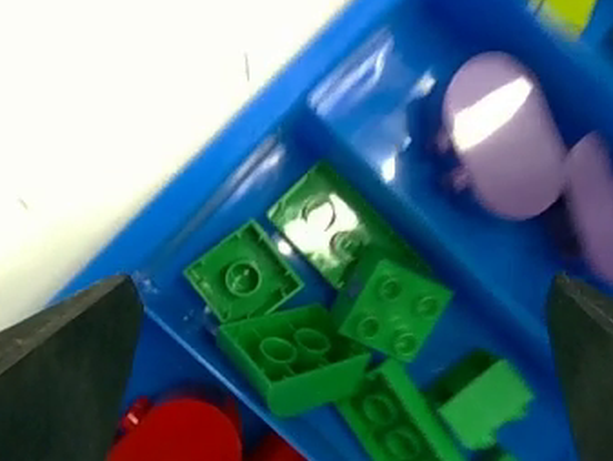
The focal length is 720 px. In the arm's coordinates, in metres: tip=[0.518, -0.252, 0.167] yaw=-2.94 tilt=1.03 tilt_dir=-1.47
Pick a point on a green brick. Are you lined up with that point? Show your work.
Green brick: at (242, 276)
Going straight down, the gripper lands at: (299, 301)
Gap right in the image ≈ -0.022 m
Gap up in the image ≈ 0.010 m
Image right, in the arm's axes = (cos(yaw), sin(yaw)) = (cos(-2.94), sin(-2.94)) = (-0.980, -0.200)
Image up, in the arm's axes = (-sin(yaw), cos(yaw)) = (0.200, -0.980)
Move = gap right × image right + gap up × image up = -0.022 × (-0.980, -0.200) + 0.010 × (0.200, -0.980) = (0.024, -0.005) m
Goal = tip + move = (0.518, -0.252) + (0.024, -0.005) = (0.542, -0.257) m
Length of the move = √(0.024² + (-0.005)²) = 0.025 m
Lined up (within 0.02 m)? 0.025 ≥ 0.02, so no
